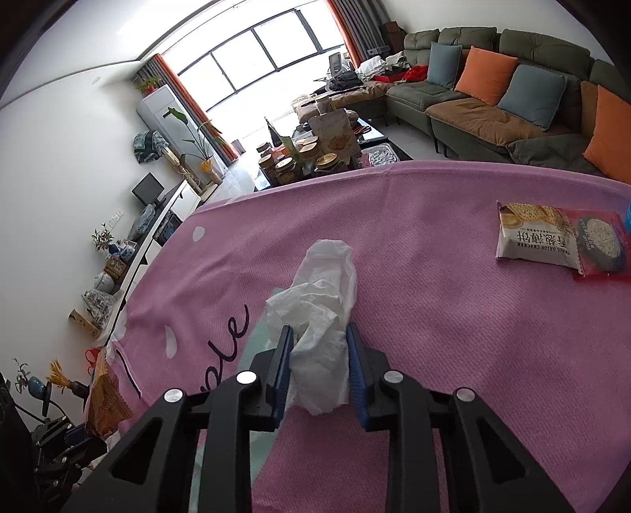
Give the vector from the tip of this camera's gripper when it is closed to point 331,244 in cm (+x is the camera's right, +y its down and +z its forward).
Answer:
(0.7, -5.4, 2.0)

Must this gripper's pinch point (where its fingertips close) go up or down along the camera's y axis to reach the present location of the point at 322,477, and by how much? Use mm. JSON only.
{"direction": "down", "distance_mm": 63}

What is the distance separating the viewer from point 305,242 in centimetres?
19.1

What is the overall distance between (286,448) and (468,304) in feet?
0.401

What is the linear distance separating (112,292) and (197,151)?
86.59 inches

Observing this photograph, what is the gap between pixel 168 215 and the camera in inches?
79.29

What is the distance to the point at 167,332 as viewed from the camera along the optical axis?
0.200 meters

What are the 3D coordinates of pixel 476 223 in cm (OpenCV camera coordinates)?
(10.3, -3.3, 13.2)

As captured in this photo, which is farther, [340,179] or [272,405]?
[340,179]

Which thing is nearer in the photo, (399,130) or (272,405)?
(272,405)

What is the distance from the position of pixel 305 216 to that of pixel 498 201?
0.522ft

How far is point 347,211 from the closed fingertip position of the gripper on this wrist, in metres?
0.107

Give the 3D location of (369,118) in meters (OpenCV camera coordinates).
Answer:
(0.464, -1.404, 1.855)

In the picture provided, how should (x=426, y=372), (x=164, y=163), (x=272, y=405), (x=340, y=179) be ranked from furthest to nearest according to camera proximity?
(x=164, y=163) > (x=340, y=179) > (x=426, y=372) > (x=272, y=405)

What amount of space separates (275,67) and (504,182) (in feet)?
16.236

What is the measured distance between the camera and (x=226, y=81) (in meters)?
3.279

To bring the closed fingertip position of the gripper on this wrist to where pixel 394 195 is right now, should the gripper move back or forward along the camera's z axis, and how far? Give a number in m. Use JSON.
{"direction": "forward", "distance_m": 0.047}

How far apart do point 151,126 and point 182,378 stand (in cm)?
362.9

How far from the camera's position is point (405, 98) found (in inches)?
51.41

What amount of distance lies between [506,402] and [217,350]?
7.17 inches

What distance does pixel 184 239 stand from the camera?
0.307 m

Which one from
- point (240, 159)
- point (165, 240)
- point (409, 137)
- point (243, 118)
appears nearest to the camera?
point (409, 137)

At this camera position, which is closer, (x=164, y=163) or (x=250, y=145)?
(x=164, y=163)

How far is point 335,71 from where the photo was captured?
2.305 m

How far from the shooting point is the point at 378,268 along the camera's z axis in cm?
14.7

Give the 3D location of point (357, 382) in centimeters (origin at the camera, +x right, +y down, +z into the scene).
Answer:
(1.4, 3.8, 7.8)

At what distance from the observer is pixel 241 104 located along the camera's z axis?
3.595m
